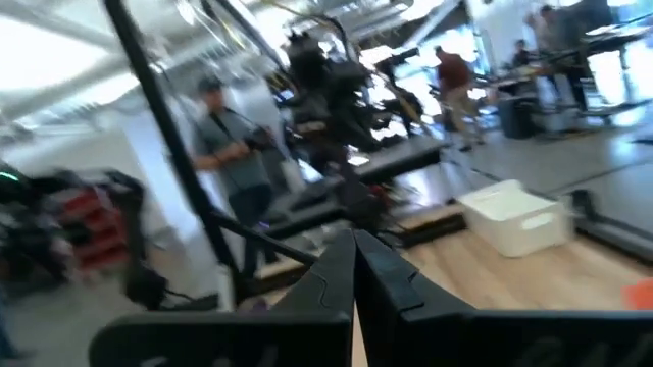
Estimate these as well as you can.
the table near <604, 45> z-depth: 3.8 m
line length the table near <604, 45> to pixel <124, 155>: 6.0 m
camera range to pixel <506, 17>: 4.3 m
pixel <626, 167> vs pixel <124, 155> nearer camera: pixel <626, 167>
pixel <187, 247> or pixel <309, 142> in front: pixel <309, 142>
